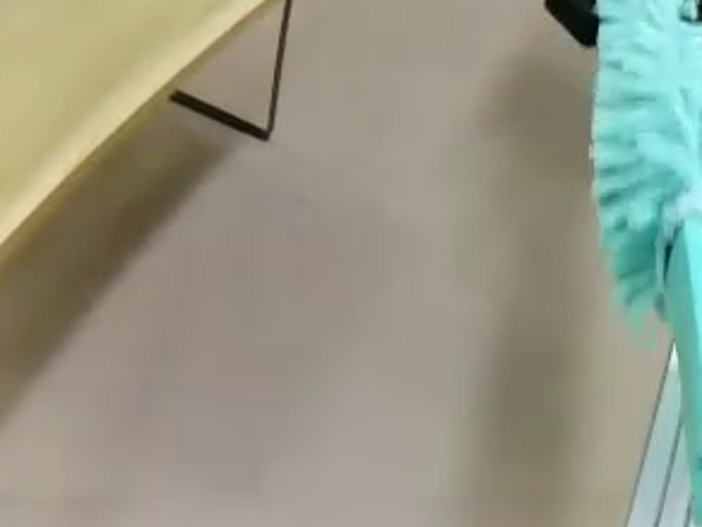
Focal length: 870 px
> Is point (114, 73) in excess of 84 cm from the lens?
No.
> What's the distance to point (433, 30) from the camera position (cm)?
93.2 cm.
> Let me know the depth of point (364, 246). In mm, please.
708 mm.
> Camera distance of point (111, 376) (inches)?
23.3 in.
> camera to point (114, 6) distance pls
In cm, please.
59.1 cm.
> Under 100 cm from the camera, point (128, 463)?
Yes.
